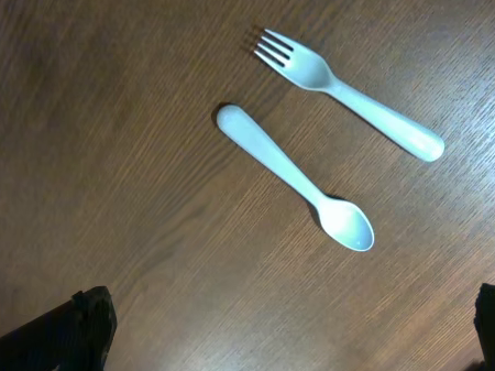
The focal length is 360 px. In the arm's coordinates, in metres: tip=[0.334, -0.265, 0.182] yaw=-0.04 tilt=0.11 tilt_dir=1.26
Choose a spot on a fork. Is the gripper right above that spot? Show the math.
Fork: pixel (287, 56)
Spot straight below the gripper: (280, 141)
Offset right in the picture ~ 0.005 m
Offset up in the picture ~ 0.062 m
Picture right, in the arm's axes = (cos(yaw), sin(yaw)) = (cos(-0.04), sin(-0.04)) = (0.999, -0.040)
Picture up, in the arm's axes = (-sin(yaw), cos(yaw)) = (0.040, 0.999)
Move = offset right * picture right + offset up * picture up = 0.005 * (0.999, -0.040) + 0.062 * (0.040, 0.999) = (0.007, 0.062) m
Target = tip + move = (0.334, -0.265) + (0.007, 0.062) = (0.341, -0.203) m
Distance to move = sqrt(0.007**2 + 0.062**2) = 0.062 m
Lined up (within 0.02 m)? 0.062 >= 0.02, so no
